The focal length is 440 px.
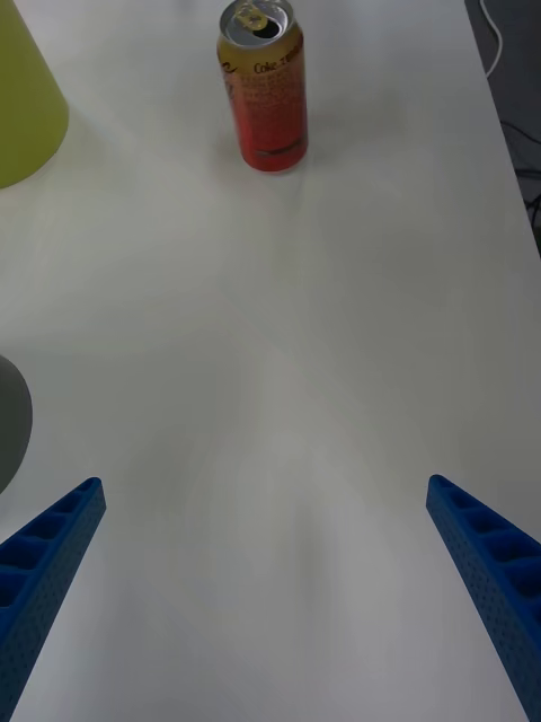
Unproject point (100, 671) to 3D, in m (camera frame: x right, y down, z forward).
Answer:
(-0.118, 0.216, 0.308)

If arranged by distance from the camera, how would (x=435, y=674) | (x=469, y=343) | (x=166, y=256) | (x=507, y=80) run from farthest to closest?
(x=507, y=80) > (x=166, y=256) > (x=469, y=343) > (x=435, y=674)

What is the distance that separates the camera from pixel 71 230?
42.3cm

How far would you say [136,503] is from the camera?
1.113ft

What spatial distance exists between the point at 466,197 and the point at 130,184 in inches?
12.19

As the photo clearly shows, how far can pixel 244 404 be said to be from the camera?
1.141 feet

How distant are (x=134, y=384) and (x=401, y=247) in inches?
9.81

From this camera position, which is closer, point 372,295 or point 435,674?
point 435,674

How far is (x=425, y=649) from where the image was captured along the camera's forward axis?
0.928 feet

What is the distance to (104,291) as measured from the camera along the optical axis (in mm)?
396

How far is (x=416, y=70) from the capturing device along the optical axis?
0.424 meters

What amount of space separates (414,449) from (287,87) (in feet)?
0.916

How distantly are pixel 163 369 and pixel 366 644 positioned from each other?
247 millimetres

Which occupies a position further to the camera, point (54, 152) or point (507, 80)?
point (507, 80)

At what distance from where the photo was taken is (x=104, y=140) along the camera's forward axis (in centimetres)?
45.3

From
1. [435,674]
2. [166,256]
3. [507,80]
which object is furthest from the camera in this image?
[507,80]

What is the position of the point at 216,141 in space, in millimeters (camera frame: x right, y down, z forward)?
(-50, -216, 429)

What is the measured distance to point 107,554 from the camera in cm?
33.1

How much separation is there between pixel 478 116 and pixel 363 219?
148mm

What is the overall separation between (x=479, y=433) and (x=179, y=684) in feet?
0.885

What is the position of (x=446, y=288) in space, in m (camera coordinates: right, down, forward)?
(0.142, -0.060, 0.352)

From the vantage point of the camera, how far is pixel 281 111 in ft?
1.113

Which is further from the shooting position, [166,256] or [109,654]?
[166,256]
